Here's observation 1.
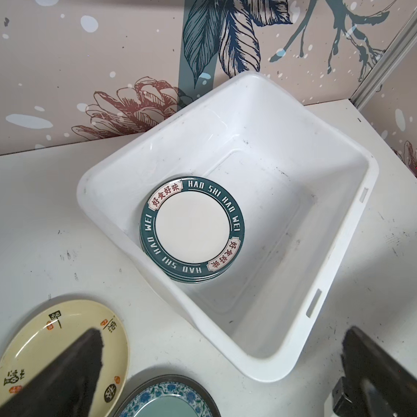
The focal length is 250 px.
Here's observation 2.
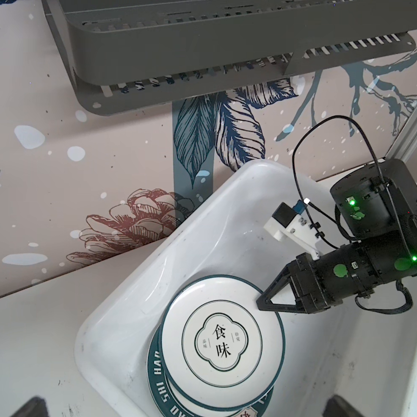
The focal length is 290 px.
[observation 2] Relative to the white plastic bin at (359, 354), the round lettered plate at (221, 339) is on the left in the image.
